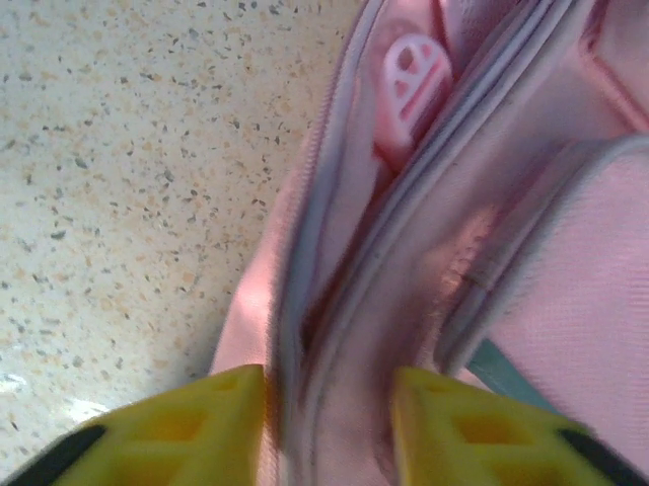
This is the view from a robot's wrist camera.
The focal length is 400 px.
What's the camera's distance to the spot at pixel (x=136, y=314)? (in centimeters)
about 14.7 cm

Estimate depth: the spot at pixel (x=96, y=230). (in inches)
about 5.5 in

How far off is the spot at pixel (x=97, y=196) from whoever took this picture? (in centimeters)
about 13.7 cm

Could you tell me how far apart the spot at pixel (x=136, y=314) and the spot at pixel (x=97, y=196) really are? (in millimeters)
about 45 mm

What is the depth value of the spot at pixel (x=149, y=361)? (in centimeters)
about 15.0 cm

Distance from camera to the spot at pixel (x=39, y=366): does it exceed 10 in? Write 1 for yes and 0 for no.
0

